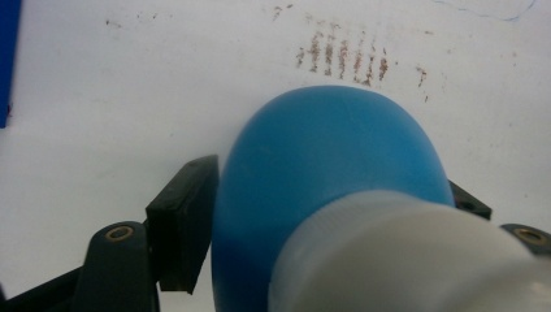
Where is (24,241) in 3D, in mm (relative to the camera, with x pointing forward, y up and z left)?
(199, -60, 179)

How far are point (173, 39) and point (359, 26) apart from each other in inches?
5.47

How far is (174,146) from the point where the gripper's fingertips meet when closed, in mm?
126

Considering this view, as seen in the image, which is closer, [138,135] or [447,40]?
[138,135]

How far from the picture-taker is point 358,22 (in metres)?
0.21

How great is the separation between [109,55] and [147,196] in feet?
0.34

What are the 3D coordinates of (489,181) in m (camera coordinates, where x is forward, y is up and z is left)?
(0.239, -0.021, -0.182)

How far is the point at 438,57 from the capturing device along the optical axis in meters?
0.23

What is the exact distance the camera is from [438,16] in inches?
8.75

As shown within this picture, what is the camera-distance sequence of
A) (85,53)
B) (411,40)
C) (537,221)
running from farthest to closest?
(537,221), (411,40), (85,53)

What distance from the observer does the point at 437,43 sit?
0.22m

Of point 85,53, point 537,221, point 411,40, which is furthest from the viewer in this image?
point 537,221

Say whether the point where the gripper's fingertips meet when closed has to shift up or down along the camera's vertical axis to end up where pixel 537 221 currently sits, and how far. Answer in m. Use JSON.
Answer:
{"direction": "down", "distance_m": 0.050}

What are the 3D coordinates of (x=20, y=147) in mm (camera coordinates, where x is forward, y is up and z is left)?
(194, 6, 177)

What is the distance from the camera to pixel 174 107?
204mm

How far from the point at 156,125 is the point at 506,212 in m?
0.30

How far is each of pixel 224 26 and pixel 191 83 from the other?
4.8 cm

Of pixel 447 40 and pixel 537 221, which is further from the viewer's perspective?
pixel 537 221

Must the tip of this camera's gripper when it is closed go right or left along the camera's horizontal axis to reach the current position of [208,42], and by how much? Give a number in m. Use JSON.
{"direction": "left", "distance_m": 0.058}

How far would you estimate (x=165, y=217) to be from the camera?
8.3cm

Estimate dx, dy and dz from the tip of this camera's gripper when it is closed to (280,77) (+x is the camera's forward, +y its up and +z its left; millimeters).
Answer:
(98, 67, 6)

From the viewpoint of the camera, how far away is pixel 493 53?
230mm

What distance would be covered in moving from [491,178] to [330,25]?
0.19m

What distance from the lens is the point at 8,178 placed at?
19.5 cm

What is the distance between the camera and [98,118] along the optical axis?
19.9 cm

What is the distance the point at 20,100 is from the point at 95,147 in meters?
0.06

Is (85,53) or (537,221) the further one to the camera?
(537,221)
